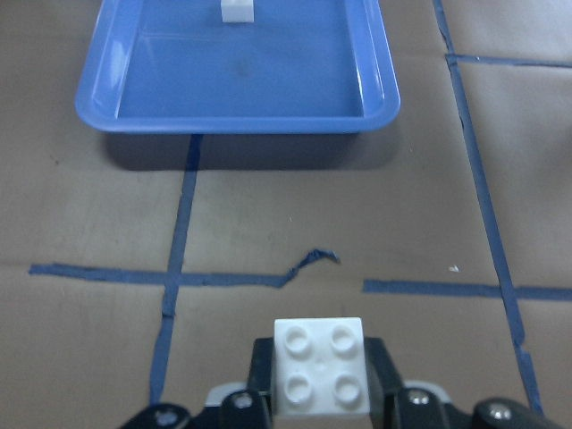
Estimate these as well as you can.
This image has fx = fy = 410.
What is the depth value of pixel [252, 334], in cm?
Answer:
27.2
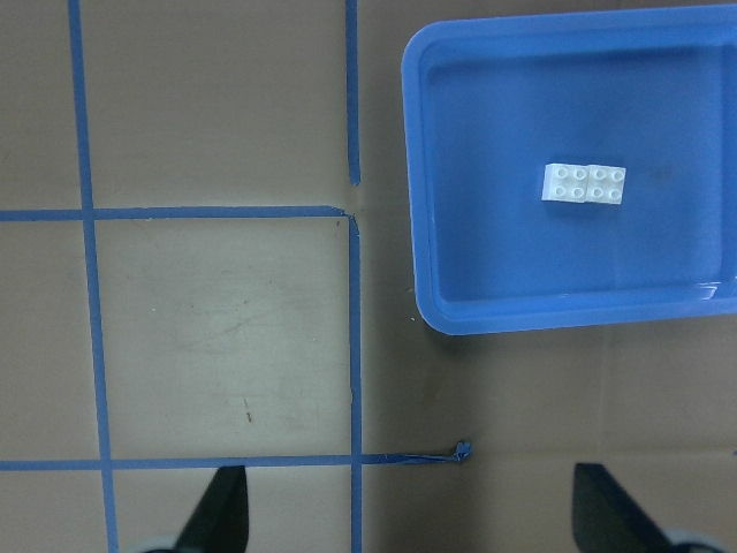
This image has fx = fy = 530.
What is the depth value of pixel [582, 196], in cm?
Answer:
46.6
